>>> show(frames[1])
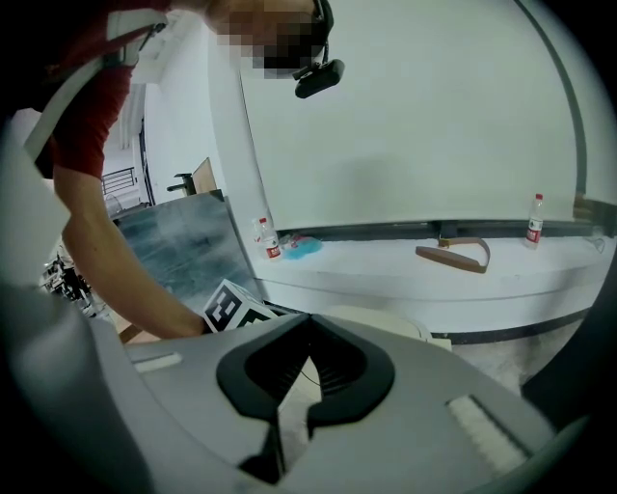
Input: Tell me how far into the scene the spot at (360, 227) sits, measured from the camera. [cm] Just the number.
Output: 71.4
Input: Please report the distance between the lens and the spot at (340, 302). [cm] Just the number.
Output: 57.0
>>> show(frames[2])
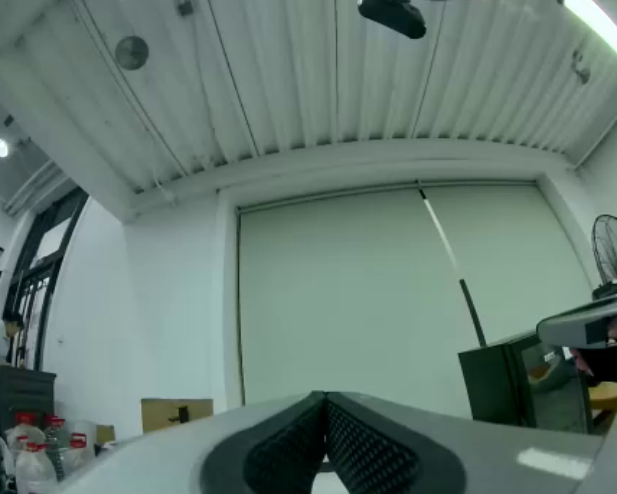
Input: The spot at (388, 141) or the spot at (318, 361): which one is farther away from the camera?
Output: spot at (388, 141)
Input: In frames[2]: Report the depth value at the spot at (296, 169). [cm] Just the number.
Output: 188.7
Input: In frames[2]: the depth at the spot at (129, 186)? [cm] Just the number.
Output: 193.3
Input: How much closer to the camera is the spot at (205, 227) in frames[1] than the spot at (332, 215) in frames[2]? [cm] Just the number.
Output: 137.0
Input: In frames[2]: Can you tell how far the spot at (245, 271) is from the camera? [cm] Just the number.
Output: 170.7
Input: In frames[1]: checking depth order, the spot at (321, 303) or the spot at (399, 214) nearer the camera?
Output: spot at (399, 214)
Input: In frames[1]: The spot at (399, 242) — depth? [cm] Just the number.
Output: 59.5
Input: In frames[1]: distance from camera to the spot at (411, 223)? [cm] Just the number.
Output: 59.0
